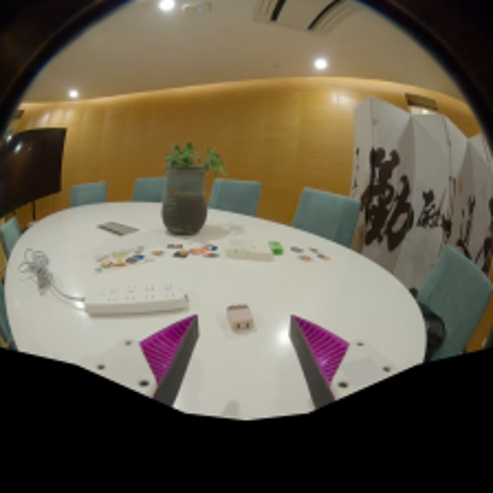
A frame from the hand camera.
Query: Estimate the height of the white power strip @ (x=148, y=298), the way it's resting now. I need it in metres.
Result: 0.03 metres.
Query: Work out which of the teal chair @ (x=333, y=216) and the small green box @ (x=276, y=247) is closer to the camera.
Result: The small green box.
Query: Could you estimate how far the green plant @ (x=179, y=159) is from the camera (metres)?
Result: 0.64 metres.
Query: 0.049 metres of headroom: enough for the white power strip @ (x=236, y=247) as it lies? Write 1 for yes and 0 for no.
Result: 1
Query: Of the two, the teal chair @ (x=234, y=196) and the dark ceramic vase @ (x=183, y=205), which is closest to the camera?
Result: The dark ceramic vase.
